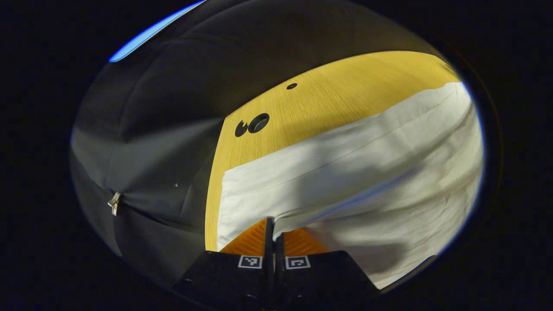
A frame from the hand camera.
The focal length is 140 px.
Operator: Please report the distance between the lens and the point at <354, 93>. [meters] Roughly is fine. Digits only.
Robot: 0.18
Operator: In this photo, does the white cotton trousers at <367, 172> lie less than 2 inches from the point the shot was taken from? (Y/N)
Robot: N
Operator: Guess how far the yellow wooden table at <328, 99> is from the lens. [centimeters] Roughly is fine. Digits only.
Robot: 20
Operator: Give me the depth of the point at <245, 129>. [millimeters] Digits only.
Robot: 289
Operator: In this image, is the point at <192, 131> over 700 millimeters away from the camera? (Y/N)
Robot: N
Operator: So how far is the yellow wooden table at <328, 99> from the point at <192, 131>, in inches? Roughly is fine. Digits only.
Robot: 15
